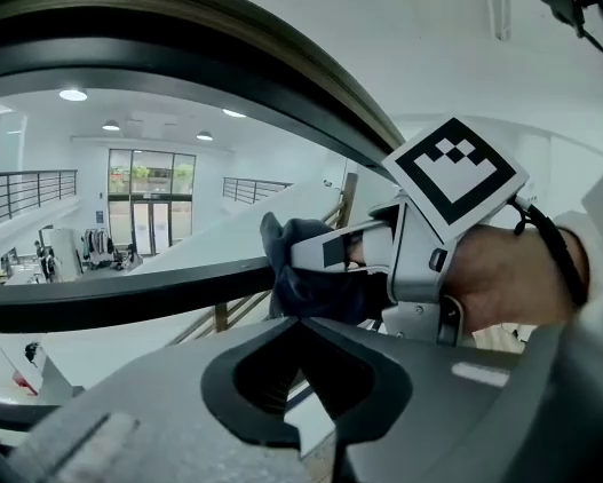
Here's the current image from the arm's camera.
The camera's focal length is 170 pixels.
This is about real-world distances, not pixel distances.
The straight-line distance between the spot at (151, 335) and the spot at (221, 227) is 1.399 metres.
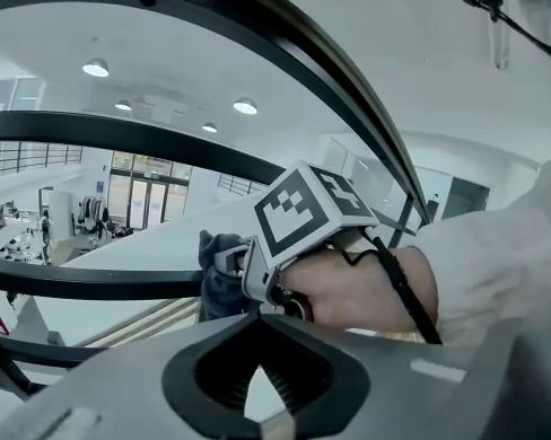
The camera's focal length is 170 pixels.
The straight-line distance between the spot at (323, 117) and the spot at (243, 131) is 3.732 metres.
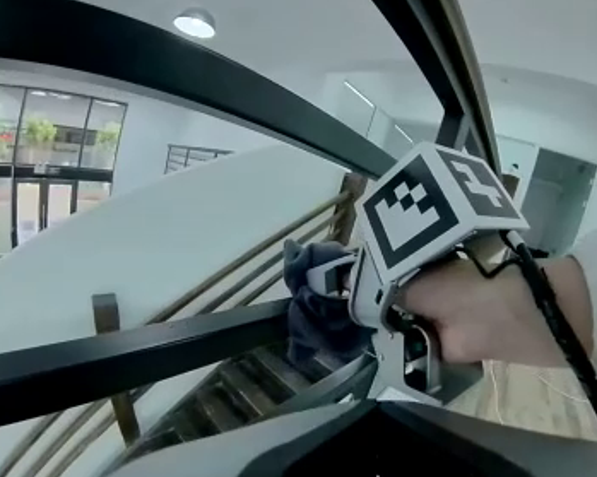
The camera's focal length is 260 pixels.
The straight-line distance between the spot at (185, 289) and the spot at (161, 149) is 6.396 metres.
